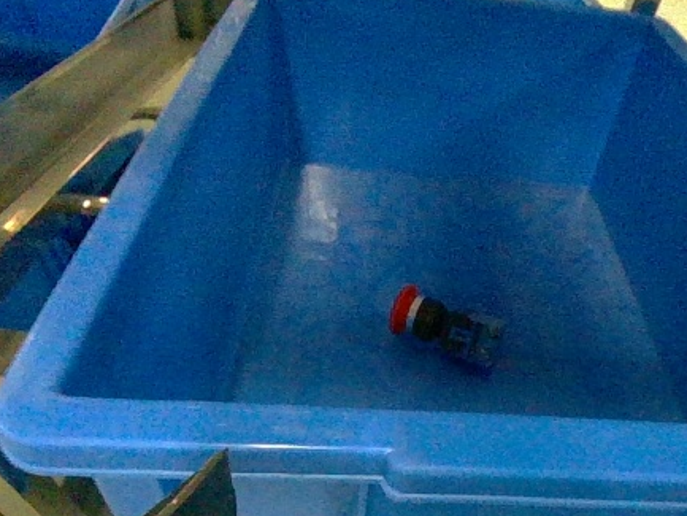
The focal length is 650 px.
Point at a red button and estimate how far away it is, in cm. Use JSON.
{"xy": [446, 327], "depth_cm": 45.0}
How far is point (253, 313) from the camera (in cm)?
47.8
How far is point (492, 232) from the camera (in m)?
0.587
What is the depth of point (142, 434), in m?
0.184
